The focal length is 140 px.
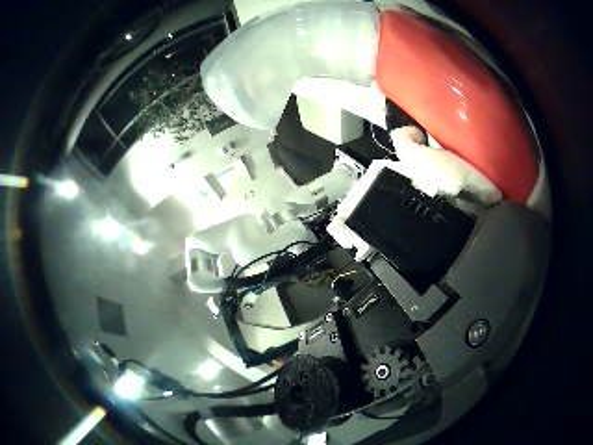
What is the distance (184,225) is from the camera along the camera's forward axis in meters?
3.186

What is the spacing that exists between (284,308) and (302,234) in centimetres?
392.9

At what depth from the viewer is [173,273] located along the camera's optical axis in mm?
2536

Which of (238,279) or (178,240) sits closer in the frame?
(238,279)

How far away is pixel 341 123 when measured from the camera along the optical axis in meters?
0.793

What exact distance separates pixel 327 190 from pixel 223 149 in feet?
9.665

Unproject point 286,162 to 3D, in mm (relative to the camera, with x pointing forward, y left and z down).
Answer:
(3065, 235, -1286)

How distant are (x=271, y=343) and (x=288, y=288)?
5.515 feet

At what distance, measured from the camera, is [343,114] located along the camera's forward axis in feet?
2.458

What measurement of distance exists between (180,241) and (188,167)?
225.9 cm

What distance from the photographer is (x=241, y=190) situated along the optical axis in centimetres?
338.0

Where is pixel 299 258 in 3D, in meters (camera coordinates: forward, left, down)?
(0.362, -0.007, 0.105)

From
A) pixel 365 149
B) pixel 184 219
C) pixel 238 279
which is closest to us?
pixel 238 279

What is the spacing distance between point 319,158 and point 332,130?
0.969m

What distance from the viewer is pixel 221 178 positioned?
116.66 inches

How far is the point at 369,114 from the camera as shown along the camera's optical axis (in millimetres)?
301

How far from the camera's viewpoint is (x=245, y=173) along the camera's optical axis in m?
3.175

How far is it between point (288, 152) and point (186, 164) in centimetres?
212.3

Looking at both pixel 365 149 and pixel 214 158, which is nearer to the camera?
pixel 365 149

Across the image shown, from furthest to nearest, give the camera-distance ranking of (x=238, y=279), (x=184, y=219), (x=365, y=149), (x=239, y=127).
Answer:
1. (x=184, y=219)
2. (x=239, y=127)
3. (x=365, y=149)
4. (x=238, y=279)

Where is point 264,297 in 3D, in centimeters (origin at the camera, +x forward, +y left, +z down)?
(360.5, 92.1, 222.9)

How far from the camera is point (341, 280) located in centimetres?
101.0

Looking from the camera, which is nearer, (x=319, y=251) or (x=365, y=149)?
(x=319, y=251)
